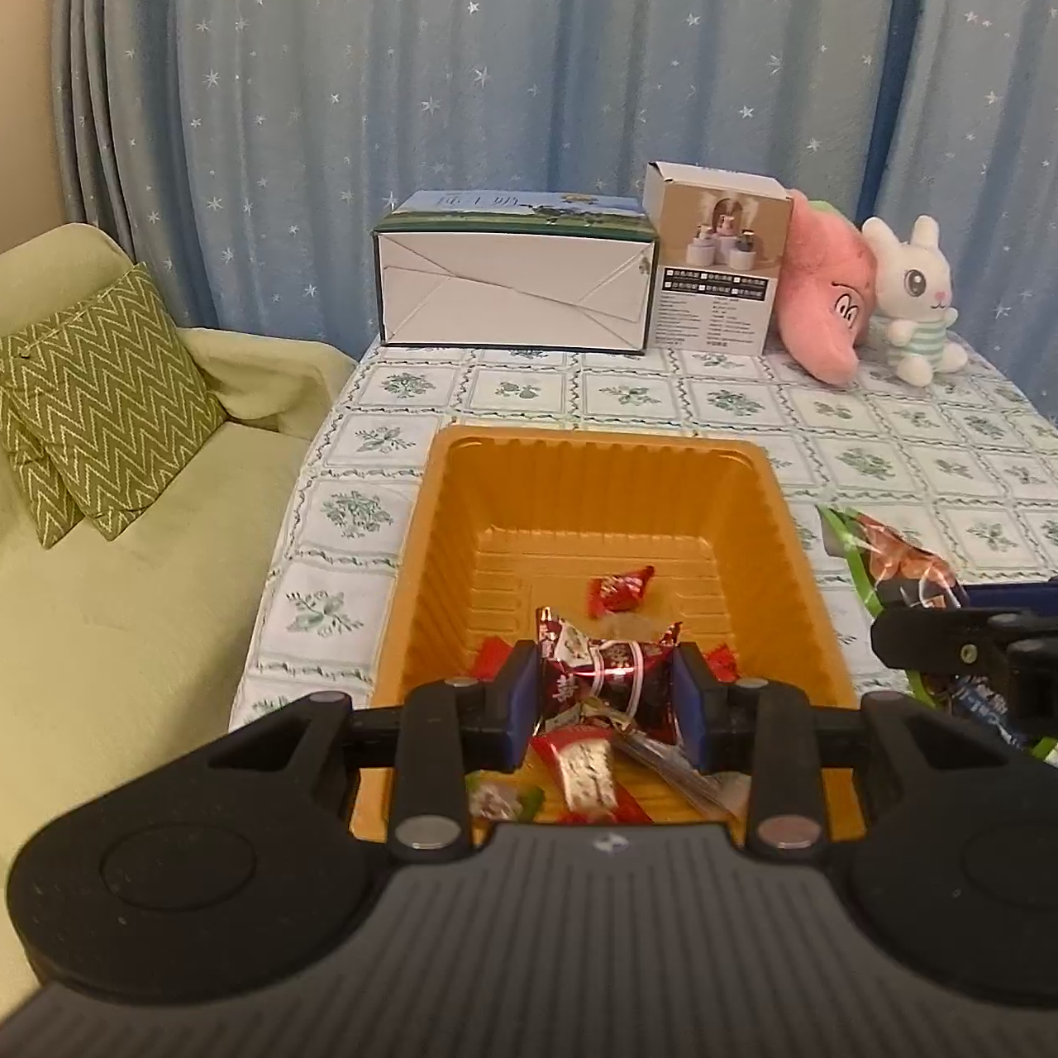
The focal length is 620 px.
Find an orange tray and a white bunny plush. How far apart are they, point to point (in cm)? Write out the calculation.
Orange tray: at (517, 515), depth ≈ 40.8 cm
White bunny plush: at (917, 313), depth ≈ 59.9 cm
Offset in the image plane ≈ 45.6 cm
Depth offset = 59.9 - 40.8 = 19.1 cm
Distance = √(offset in the image plane² + depth offset²) = √(45.6² + 19.1²) = 49.4 cm
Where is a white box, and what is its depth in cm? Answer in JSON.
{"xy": [471, 269], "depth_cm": 55.3}
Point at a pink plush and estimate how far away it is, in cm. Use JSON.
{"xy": [825, 287], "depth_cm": 61.5}
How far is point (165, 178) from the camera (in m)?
0.866
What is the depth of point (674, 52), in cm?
67.9
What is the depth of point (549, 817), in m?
0.268
